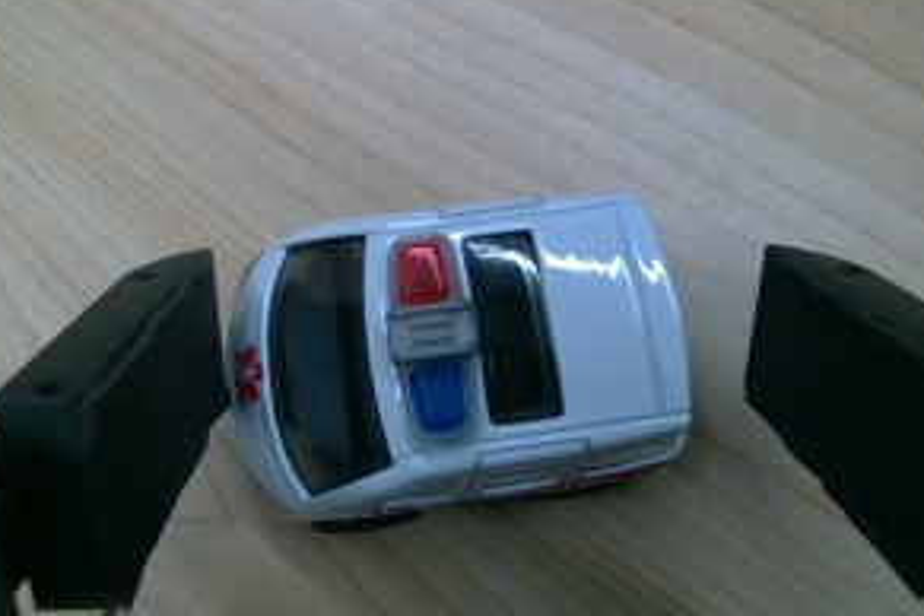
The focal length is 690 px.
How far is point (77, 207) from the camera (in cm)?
11.9
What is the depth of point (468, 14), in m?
0.129
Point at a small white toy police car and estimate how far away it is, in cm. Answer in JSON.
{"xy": [455, 354], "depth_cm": 7.1}
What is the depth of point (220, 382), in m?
0.089
